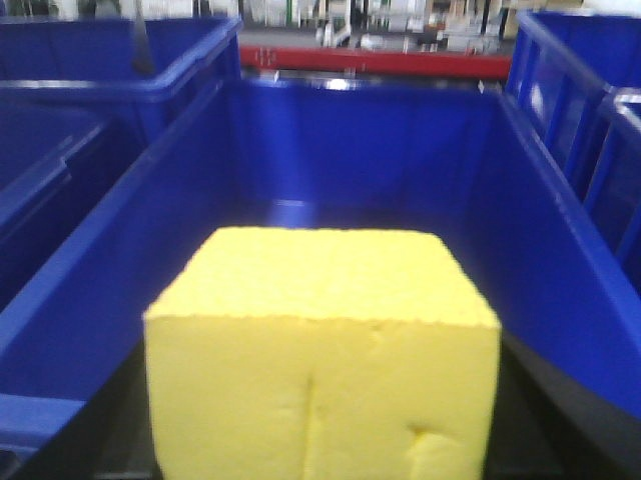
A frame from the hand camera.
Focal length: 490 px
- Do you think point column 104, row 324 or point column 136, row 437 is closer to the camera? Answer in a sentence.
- Of point column 104, row 324 and point column 136, row 437, the one in front from the camera's view is point column 136, row 437.
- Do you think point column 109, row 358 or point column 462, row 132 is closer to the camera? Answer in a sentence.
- Of point column 109, row 358 and point column 462, row 132, the one in front from the camera's view is point column 109, row 358.
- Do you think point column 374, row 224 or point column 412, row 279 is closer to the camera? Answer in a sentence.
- Of point column 374, row 224 and point column 412, row 279, the one in front from the camera's view is point column 412, row 279.
